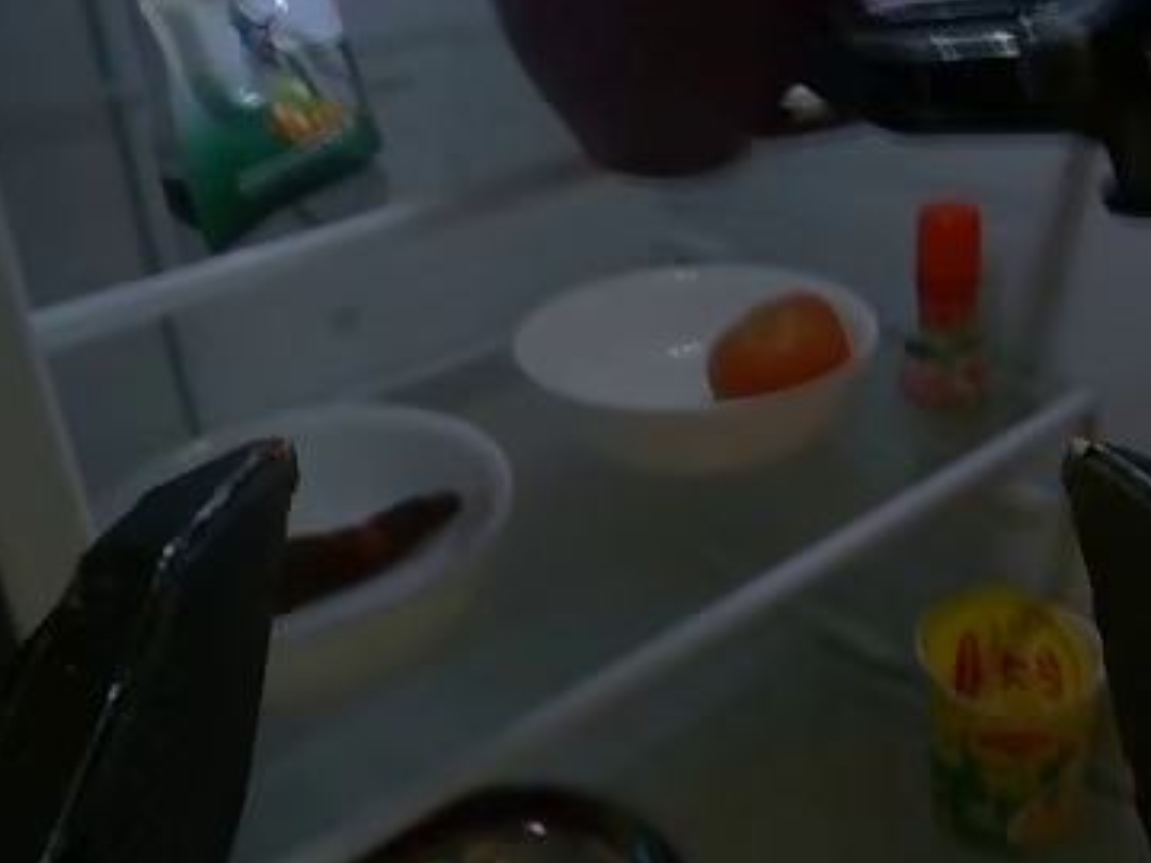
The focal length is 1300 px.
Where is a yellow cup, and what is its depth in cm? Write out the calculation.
Position in the image: (1015, 663)
Endpoints: (935, 717), (1095, 717)
Size in the image = 1095 - 935 = 160 px
Physical size ≈ 6.4 cm
Depth = focal length × physical size / size in the image = 1300 × 6.4 / 160 = 52.0 cm
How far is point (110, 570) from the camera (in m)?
0.08
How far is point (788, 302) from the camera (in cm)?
51.7
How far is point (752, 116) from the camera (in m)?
0.30
